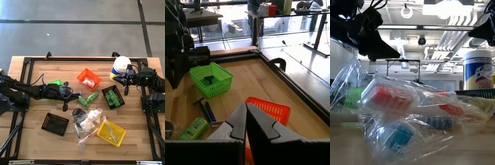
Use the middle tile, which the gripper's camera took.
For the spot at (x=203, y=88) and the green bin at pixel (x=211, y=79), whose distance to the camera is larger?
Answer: The green bin at pixel (x=211, y=79)
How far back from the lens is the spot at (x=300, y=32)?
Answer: Around 390.5cm
